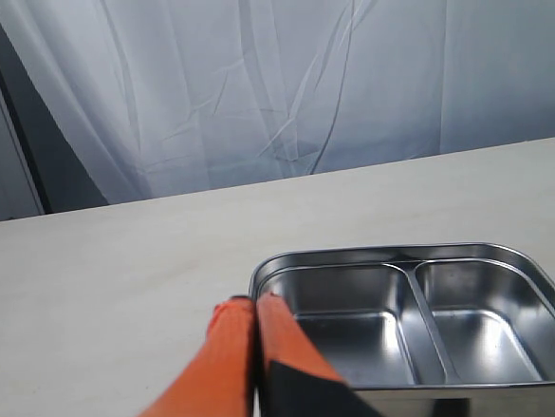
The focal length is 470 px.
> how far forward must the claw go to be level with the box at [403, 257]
about 261 millimeters
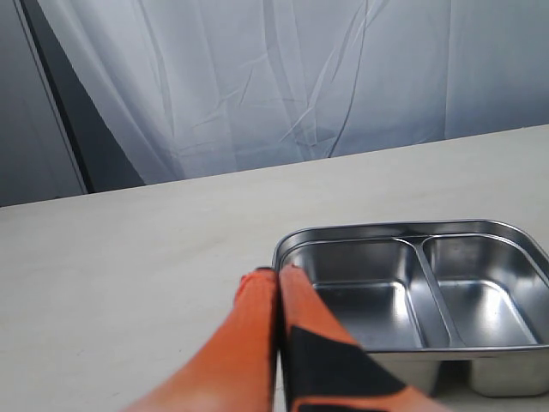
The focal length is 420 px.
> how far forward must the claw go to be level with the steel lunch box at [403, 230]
about 261 millimeters
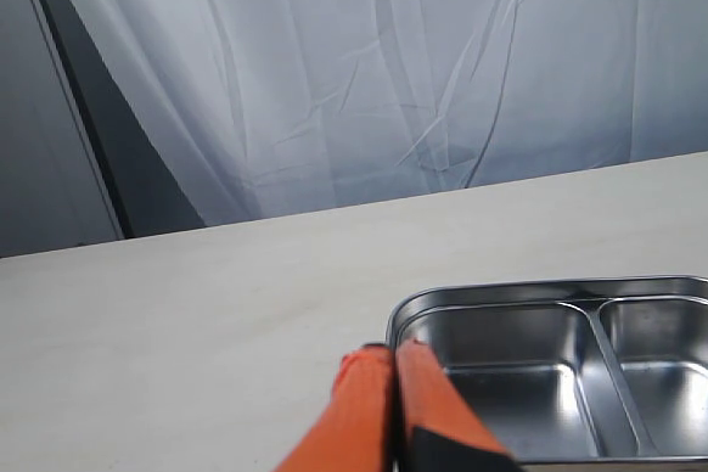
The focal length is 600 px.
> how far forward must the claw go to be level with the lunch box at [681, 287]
about 255 millimeters
